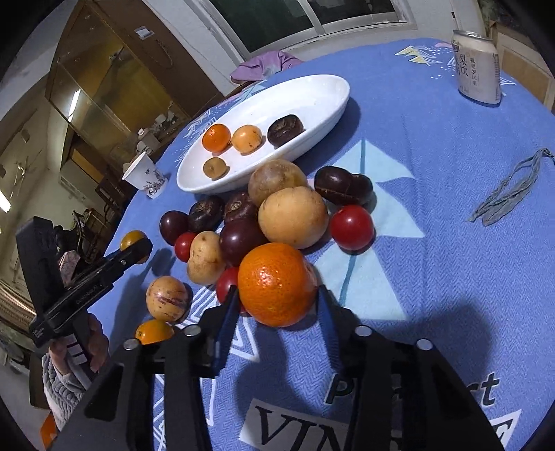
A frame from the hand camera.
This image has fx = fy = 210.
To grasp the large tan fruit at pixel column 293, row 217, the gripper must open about 4.4 cm.
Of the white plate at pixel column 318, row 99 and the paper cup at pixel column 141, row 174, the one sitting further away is the paper cup.
